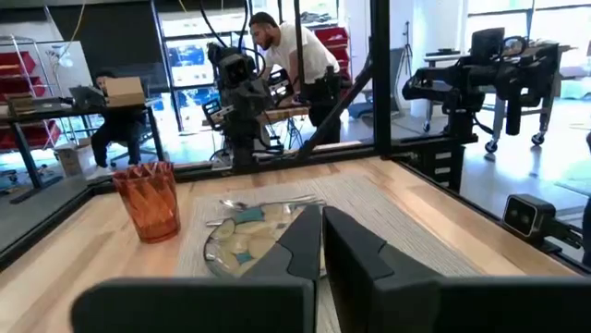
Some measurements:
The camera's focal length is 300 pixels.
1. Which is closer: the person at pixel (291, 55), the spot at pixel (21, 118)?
The person at pixel (291, 55)
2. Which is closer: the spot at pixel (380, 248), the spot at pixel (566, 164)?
The spot at pixel (380, 248)
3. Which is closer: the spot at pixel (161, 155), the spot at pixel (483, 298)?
The spot at pixel (483, 298)
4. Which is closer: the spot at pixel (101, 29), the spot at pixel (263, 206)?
The spot at pixel (263, 206)
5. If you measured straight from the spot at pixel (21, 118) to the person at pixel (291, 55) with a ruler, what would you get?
259 cm
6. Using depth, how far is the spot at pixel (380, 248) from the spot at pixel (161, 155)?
384 cm
